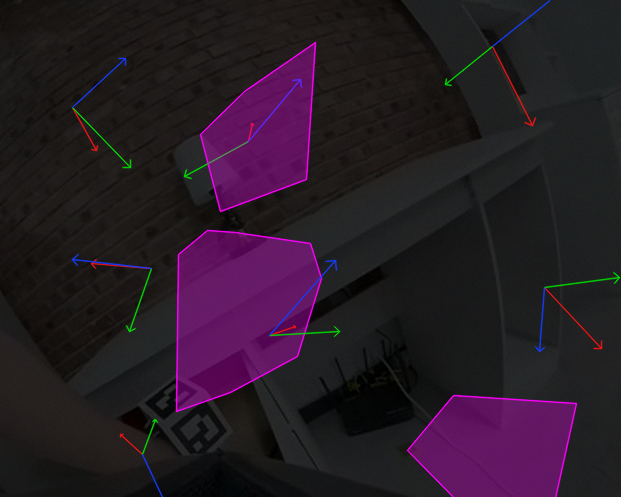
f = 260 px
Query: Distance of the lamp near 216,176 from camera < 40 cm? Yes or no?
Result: No
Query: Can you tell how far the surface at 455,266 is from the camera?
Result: About 69.2 cm
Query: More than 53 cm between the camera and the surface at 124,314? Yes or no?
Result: Yes
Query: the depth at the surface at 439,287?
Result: About 78.0 cm
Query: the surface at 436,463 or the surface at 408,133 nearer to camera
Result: The surface at 436,463
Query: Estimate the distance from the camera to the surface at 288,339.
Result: About 88.0 cm
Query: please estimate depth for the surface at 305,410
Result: About 92.1 cm
